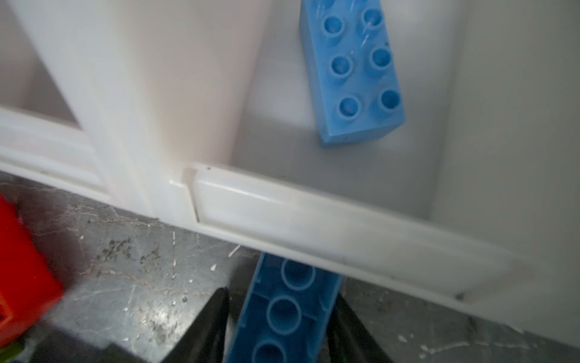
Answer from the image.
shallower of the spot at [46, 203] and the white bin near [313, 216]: The white bin near [313, 216].
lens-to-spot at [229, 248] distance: 10.2 cm.
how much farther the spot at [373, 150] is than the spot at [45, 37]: 6.3 cm.
